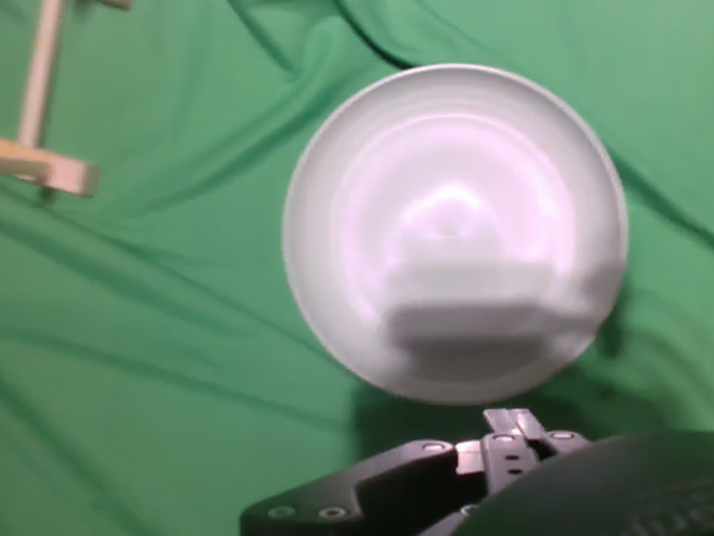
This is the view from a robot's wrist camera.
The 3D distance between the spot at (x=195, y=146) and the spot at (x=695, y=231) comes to 31cm.
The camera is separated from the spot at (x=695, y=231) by 40cm.
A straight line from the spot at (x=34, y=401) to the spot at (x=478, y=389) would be 29cm long.
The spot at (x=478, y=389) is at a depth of 40cm.
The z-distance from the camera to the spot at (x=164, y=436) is 45cm.
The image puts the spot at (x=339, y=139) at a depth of 40cm.
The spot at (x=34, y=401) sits 45cm from the camera.
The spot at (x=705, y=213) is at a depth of 40cm.
